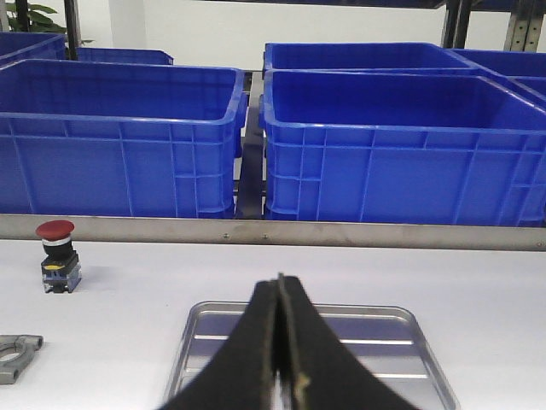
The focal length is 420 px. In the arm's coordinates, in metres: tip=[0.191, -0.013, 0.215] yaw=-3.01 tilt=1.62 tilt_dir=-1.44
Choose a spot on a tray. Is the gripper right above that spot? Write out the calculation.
Tray: pixel (384, 336)
Spot straight below the gripper: below the image
Offset right in the image ~ 0.116 m
Offset up in the image ~ 0.259 m
Image right, in the arm's axes = (cos(yaw), sin(yaw)) = (cos(-3.01), sin(-3.01)) = (-0.991, -0.131)
Image up, in the arm's axes = (-sin(yaw), cos(yaw)) = (0.131, -0.991)
Move = offset right * image right + offset up * image up = 0.116 * (-0.991, -0.131) + 0.259 * (0.131, -0.991) = (-0.081, -0.272) m
Target = tip + move = (0.191, -0.013) + (-0.081, -0.272) = (0.110, -0.285) m
Length of the move = sqrt((-0.081)**2 + (-0.272)**2) = 0.284 m
Lined up (within 0.02 m)? 0.284 >= 0.02, so no
